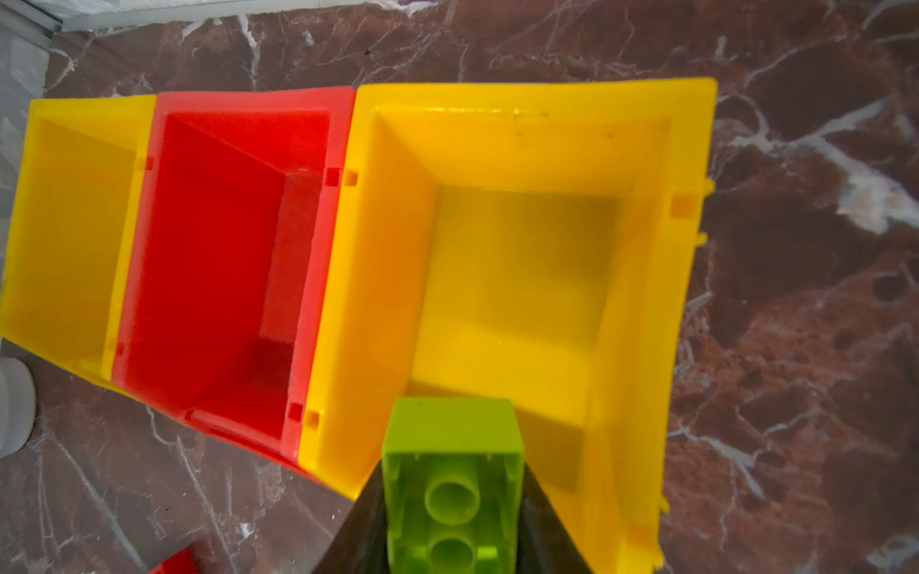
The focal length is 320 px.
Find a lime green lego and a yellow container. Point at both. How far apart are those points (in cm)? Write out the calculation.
Lime green lego: pixel (454, 443), depth ≈ 7.3 cm
Yellow container: pixel (521, 204), depth ≈ 18.0 cm
Difference across the image ≈ 8.6 cm
Depth difference = 18.0 − 7.3 = 10.7 cm
Straight-line distance = √(difference across the image² + depth difference²) = √(8.6² + 10.7²) = 13.7 cm
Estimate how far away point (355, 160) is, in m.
0.126
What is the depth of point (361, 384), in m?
0.144
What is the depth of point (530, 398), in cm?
17.4
